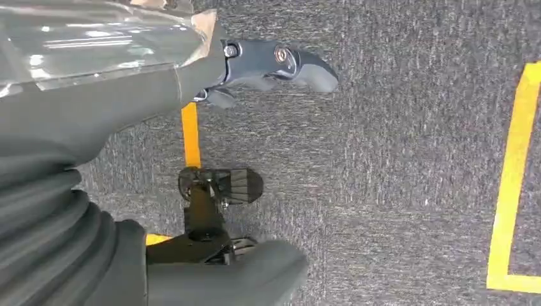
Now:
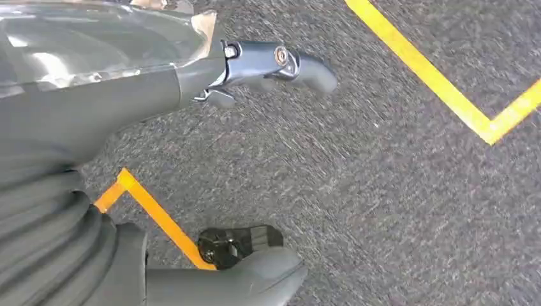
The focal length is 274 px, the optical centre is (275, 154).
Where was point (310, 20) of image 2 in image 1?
out of view
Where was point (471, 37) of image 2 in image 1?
out of view
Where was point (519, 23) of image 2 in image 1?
out of view
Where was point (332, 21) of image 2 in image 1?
out of view
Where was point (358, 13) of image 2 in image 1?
out of view
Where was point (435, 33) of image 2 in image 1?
out of view
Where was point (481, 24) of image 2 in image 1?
out of view
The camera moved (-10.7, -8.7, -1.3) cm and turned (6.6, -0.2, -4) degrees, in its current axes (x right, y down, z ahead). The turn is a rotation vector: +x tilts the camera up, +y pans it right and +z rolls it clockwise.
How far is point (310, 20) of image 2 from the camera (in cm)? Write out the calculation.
In image 1: out of view, so can't triangulate
Depth ≈ 59.8 cm
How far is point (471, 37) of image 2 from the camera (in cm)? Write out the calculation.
In image 1: out of view, so can't triangulate
Depth ≈ 57.5 cm
